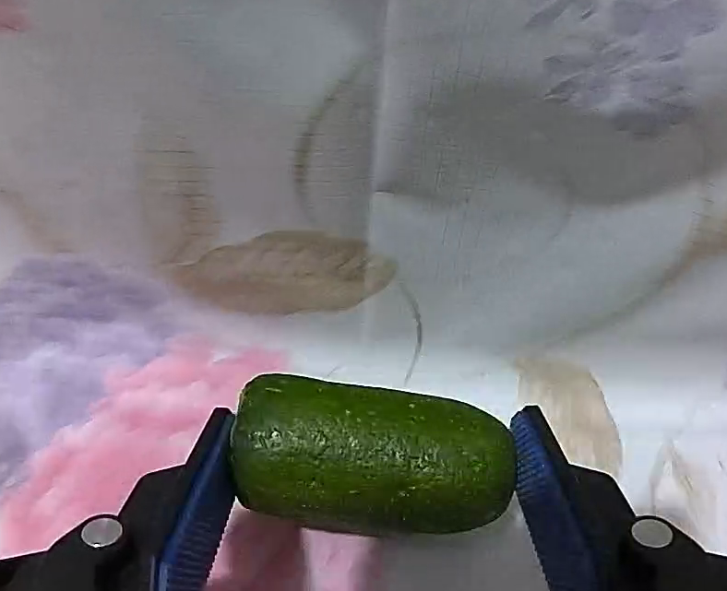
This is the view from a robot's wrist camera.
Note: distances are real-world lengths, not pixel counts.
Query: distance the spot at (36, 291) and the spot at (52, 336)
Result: 0.016 metres.
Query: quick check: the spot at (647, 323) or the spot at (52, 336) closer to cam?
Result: The spot at (647, 323).
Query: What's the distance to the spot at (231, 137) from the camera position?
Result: 0.113 metres.
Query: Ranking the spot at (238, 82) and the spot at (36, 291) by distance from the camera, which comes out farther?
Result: The spot at (36, 291).
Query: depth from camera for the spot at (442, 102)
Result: 0.102 metres.
